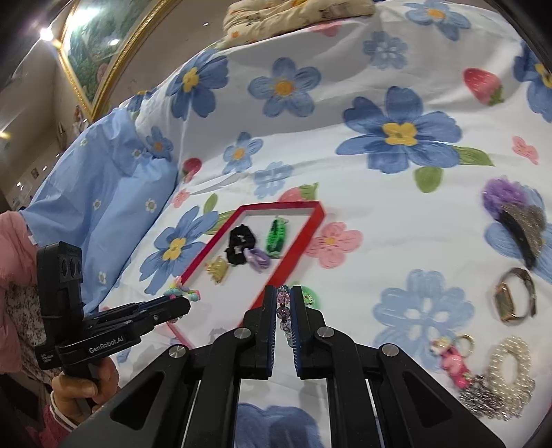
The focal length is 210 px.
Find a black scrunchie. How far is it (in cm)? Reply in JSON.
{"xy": [242, 238], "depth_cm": 39.5}
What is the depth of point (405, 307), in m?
0.183
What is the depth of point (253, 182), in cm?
52.2
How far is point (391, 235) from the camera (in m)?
0.247
